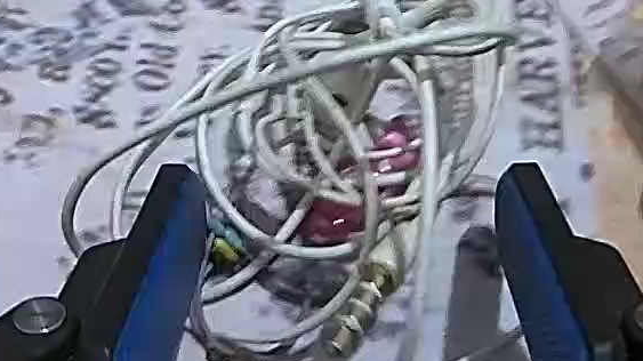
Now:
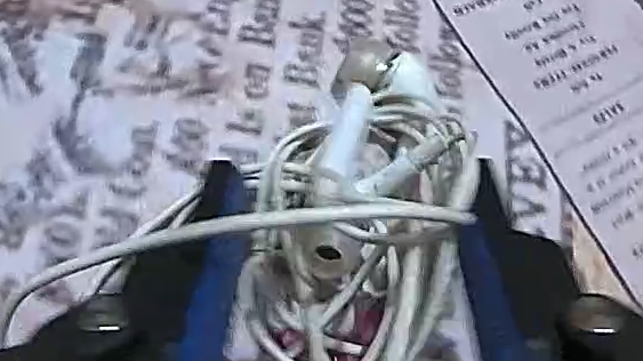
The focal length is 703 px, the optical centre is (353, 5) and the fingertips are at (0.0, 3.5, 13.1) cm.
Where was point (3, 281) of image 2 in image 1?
[50, 111]
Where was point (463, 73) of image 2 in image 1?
out of view
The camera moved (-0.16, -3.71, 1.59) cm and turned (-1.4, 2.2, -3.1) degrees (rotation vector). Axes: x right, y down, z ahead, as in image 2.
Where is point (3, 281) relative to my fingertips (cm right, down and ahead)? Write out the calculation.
In image 1: (50, 111)
Lens distortion: too large to triangulate
Estimated depth ≈ 11.3 cm
Right of the camera ≈ -6.6 cm
Down from the camera ≈ 5.2 cm
Offset = (right, down, depth) - fingertips = (-6.6, 5.2, 11.3) - (0.0, 3.5, 13.1) = (-6.6, 1.7, -1.8) cm
Would the fingertips close on that exact spot? no
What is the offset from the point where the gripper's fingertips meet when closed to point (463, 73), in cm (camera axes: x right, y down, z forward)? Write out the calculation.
In image 1: out of view, so can't triangulate
Estimated depth ≈ 15.8 cm
Right of the camera = (x - centre x) * depth / focal length = (463 - 353) * 15.8 / 703 = 2.5 cm
Down from the camera = (y - centre y) * depth / focal length = (73 - 5) * 15.8 / 703 = 1.5 cm
Offset = (right, down, depth) - fingertips = (2.5, 1.5, 15.8) - (0.0, 3.5, 13.1) = (2.5, -2.0, 2.7) cm
Would the fingertips close on that exact spot? no
